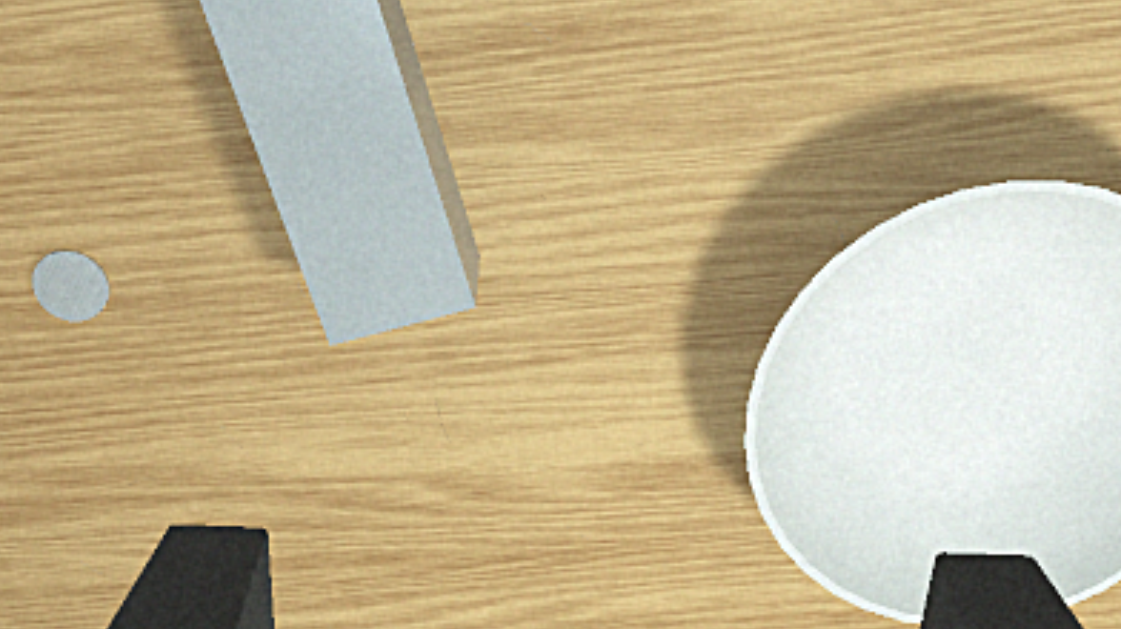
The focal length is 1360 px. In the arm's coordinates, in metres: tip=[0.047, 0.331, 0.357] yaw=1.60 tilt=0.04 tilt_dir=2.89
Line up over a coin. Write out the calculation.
Coin: pixel (70, 284)
Where the gripper would land: (548, 40)
Gap right in the image ≈ -0.147 m
Gap up in the image ≈ -0.081 m
Image right, in the arm's axes = (cos(yaw), sin(yaw)) = (cos(1.60), sin(1.60)) = (-0.029, 1.000)
Image up, in the arm's axes = (-sin(yaw), cos(yaw)) = (-1.000, -0.029)
Move = gap right × image right + gap up × image up = -0.147 × (-0.029, 1.000) + (-0.081) × (-1.000, -0.029) = (0.085, -0.145) m
Target = tip + move = (0.047, 0.331) + (0.085, -0.145) = (0.132, 0.186) m
Length of the move = √(0.085² + (-0.145)²) = 0.168 m
Lined up before moving (within 0.02 m)? 0.168 ≥ 0.02, so no
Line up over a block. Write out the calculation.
Block: pixel (336, 107)
Where the gripper would land: (548, 40)
Gap right in the image ≈ -0.057 m
Gap up in the image ≈ -0.011 m
Image right, in the arm's axes = (cos(yaw), sin(yaw)) = (cos(1.60), sin(1.60)) = (-0.029, 1.000)
Image up, in the arm's axes = (-sin(yaw), cos(yaw)) = (-1.000, -0.029)
Move = gap right × image right + gap up × image up = -0.057 × (-0.029, 1.000) + (-0.011) × (-1.000, -0.029) = (0.013, -0.057) m
Target = tip + move = (0.047, 0.331) + (0.013, -0.057) = (0.060, 0.274) m
Length of the move = √(0.013² + (-0.057)²) = 0.058 m
Lined up before moving (within 0.02 m)? 0.058 ≥ 0.02, so no
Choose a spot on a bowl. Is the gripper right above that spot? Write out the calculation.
Bowl: pixel (999, 393)
Where the gripper would land: (548, 40)
Gap right in the image ≈ 0.151 m
Gap up in the image ≈ -0.106 m
Image right, in the arm's axes = (cos(yaw), sin(yaw)) = (cos(1.60), sin(1.60)) = (-0.029, 1.000)
Image up, in the arm's axes = (-sin(yaw), cos(yaw)) = (-1.000, -0.029)
Move = gap right × image right + gap up × image up = 0.151 × (-0.029, 1.000) + (-0.106) × (-1.000, -0.029) = (0.102, 0.154) m
Target = tip + move = (0.047, 0.331) + (0.102, 0.154) = (0.149, 0.485) m
Length of the move = √(0.102² + 0.154²) = 0.185 m
Lined up (within 0.02 m)? 0.185 ≥ 0.02, so no
